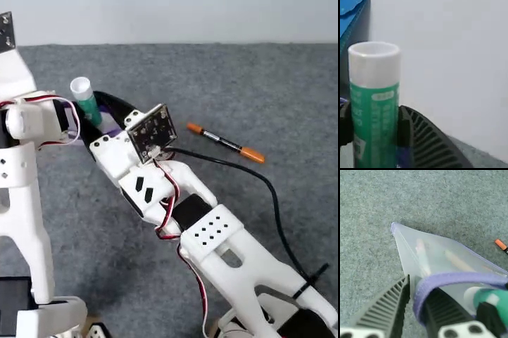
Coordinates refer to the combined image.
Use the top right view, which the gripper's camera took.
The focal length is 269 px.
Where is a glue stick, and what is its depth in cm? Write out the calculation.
Pixel: (374, 149)
Edges: (353, 122), (397, 121)
Size in the image = sqrt((397 - 353)**2 + (122 - 121)**2) = 44 px
Actual size ~ 1.8 cm
Depth = focal length * actual size / size in the image = 269 * 1.8 / 44 = 11.0 cm
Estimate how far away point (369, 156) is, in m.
0.113
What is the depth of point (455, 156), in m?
0.089
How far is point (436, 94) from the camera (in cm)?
48.6
